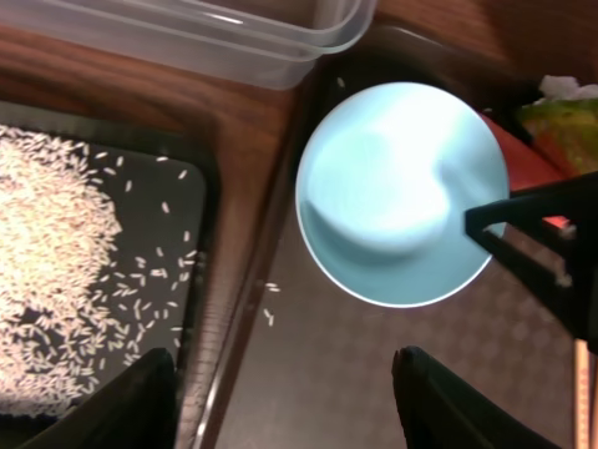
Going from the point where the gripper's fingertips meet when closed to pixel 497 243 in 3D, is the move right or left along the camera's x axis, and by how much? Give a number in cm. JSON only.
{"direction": "right", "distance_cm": 10.4}

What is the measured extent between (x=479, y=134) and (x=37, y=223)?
262 mm

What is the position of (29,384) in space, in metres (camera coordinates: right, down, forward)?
(-0.161, 0.095, 0.233)

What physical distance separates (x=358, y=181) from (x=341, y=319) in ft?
0.293

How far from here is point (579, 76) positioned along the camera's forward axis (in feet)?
0.949

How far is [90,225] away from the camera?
236 mm

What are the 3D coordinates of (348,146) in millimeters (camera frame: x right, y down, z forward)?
(30, -48, 253)

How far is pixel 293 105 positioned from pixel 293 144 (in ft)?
0.081

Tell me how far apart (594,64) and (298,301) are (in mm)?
268

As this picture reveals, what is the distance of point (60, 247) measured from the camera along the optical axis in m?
0.233

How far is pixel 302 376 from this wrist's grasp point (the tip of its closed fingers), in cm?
17.7

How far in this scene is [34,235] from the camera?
23.1cm

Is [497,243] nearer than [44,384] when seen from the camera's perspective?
Yes

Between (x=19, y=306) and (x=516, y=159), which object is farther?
(x=516, y=159)

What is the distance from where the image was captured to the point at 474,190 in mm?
251

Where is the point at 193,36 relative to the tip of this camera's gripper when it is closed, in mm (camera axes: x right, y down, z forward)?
(-41, -115, 78)

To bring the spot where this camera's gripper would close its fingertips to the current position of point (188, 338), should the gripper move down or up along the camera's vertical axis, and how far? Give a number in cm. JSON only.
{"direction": "down", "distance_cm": 3.7}

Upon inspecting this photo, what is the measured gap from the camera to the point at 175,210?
0.244 metres

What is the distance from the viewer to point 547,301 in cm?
18.1

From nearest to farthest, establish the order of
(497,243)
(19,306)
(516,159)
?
(497,243)
(19,306)
(516,159)

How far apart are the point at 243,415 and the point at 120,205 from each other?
0.152 m

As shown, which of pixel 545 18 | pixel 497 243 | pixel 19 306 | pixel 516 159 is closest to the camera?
pixel 497 243

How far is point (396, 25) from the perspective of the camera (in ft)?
0.874

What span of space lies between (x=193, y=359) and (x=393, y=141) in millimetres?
186

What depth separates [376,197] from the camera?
260mm

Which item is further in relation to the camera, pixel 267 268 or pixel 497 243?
pixel 267 268

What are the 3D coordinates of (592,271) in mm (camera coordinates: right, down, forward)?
(110, 18, 154)
